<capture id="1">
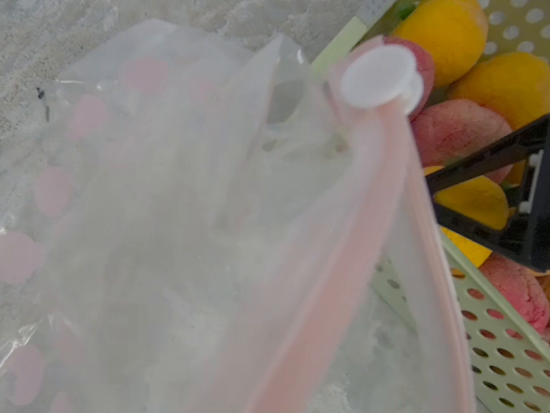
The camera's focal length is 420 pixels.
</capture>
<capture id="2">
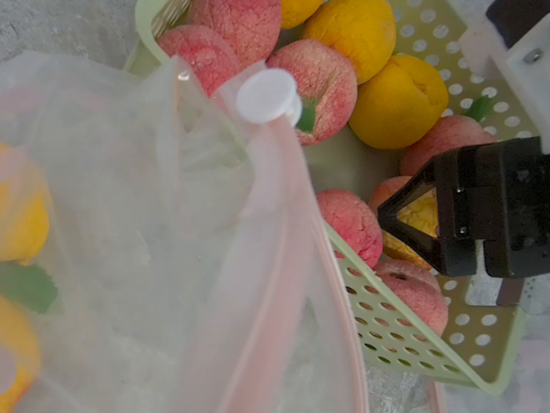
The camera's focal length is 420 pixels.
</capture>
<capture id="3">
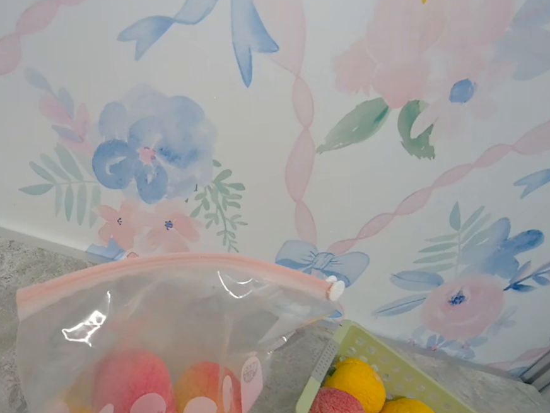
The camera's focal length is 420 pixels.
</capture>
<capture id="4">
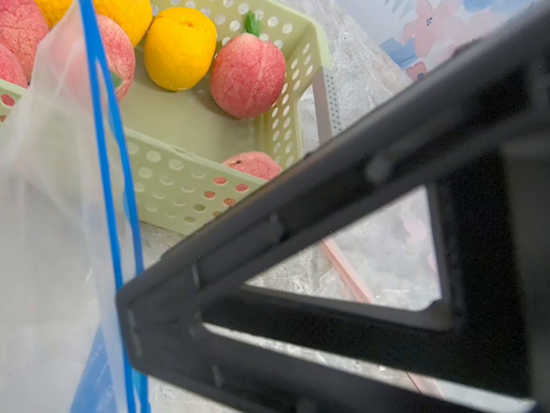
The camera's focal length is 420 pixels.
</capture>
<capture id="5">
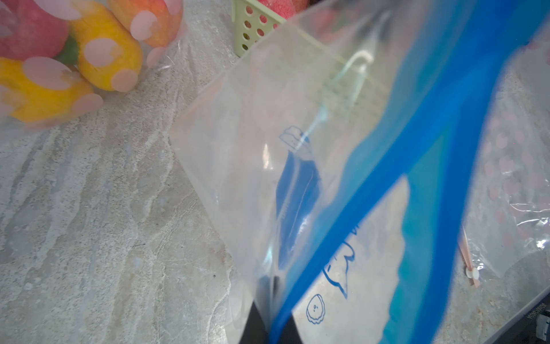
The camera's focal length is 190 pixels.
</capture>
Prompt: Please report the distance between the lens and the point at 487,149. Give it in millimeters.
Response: approximately 331 mm

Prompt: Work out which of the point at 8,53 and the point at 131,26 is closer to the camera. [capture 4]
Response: the point at 8,53

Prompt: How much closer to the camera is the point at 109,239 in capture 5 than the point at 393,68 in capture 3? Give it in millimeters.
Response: 377 mm

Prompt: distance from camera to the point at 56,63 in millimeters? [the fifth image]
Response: approximately 135 mm

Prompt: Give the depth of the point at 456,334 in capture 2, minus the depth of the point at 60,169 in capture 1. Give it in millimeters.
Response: 95 mm

